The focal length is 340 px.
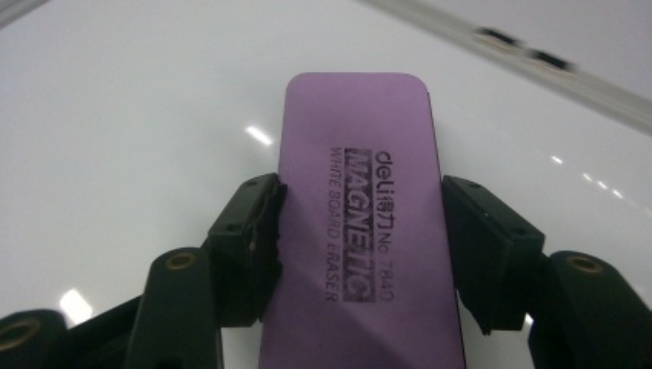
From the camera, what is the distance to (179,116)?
0.148 metres

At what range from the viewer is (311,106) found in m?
0.099

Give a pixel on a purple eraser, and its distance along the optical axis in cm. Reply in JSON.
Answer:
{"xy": [362, 191], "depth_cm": 8.8}

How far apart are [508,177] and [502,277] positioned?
0.260ft

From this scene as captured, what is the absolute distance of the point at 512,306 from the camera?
69mm

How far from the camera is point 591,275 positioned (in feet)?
0.198

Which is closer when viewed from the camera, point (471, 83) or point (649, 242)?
point (649, 242)

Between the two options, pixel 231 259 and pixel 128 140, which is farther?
pixel 128 140

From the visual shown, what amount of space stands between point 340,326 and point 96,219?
107mm

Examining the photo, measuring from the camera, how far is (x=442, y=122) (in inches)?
5.69

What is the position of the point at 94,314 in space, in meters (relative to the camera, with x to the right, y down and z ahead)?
(-0.078, 0.044, 0.112)

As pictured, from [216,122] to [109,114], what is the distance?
4.9 cm

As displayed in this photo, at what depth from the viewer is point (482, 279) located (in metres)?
0.072

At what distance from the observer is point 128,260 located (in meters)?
0.120

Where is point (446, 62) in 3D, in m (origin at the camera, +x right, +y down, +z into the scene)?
(0.058, -0.058, 0.159)

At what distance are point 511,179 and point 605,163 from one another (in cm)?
4.1

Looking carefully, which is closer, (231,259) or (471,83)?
(231,259)

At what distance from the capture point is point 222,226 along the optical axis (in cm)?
6.8
